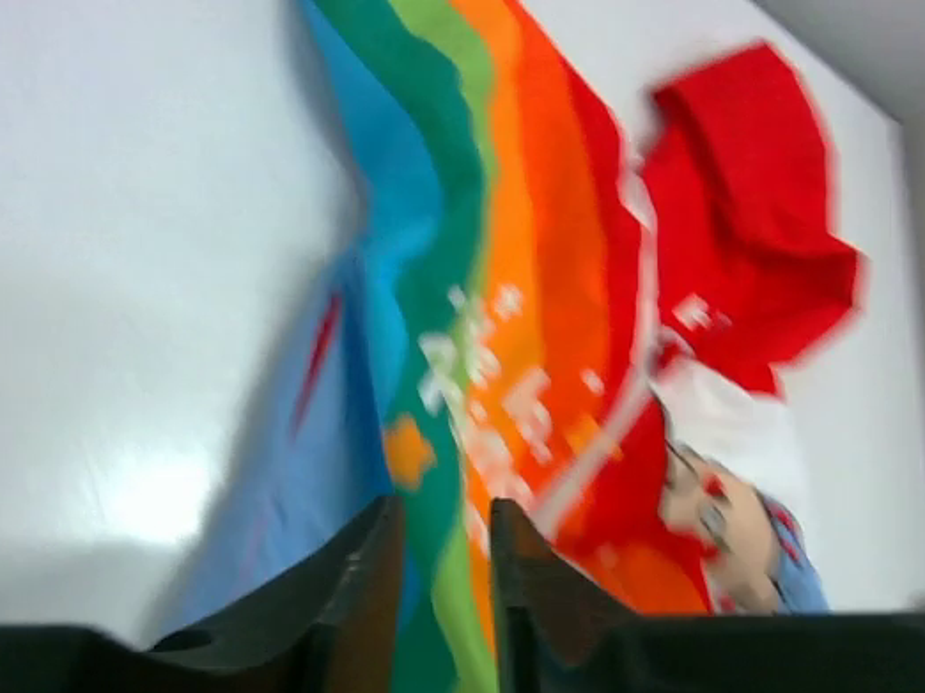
Should the jaws be shifted right to match up with the rainbow fabric near column 493, row 339? Answer in JSON.
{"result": true}
Advance the TCP 0.12 m along its approach direction: would it remain short of the rainbow fabric near column 493, row 339? Answer in JSON.
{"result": true}
